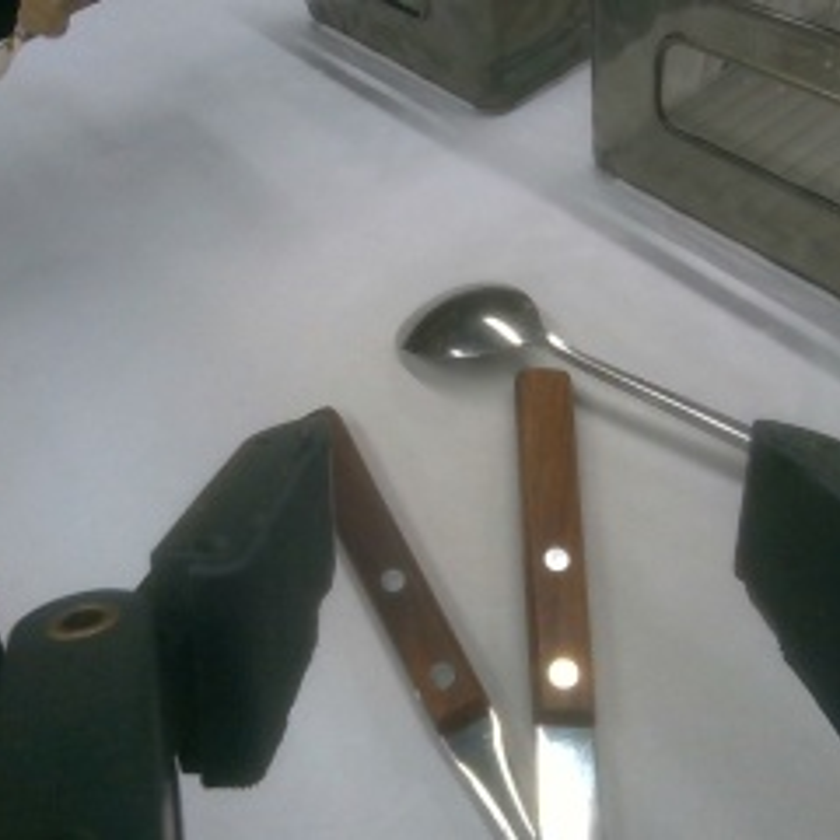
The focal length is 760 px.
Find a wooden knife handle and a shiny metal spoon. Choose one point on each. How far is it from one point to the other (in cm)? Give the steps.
Wooden knife handle: pixel (544, 386), depth: about 21.2 cm
Shiny metal spoon: pixel (481, 323), depth: about 23.3 cm
Offset in the image plane: about 2.6 cm
Depth offset = 23.3 - 21.2 = 2.1 cm
Total distance = sqrt(offset in the image plane^2 + depth offset^2) = sqrt(2.6^2 + 2.1^2) = 3.3 cm
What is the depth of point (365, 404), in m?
0.232
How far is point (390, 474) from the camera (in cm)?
21.5
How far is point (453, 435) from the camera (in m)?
0.220
